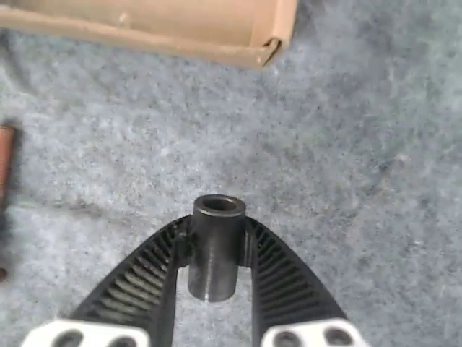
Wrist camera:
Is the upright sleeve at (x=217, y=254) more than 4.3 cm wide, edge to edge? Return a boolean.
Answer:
false
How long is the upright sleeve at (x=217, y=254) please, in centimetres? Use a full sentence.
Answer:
Judging from the image, the upright sleeve at (x=217, y=254) is about 3.8 cm long.
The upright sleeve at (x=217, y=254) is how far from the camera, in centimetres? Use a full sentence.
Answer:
The range from the camera to the upright sleeve at (x=217, y=254) is 11.4 cm.
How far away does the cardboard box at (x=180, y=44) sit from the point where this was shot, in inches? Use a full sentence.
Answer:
The camera sees the cardboard box at (x=180, y=44) at a depth of 4.2 in.
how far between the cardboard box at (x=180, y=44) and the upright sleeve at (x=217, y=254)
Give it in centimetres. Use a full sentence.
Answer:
The upright sleeve at (x=217, y=254) lies at a distance from the cardboard box at (x=180, y=44) of about 7.1 cm.
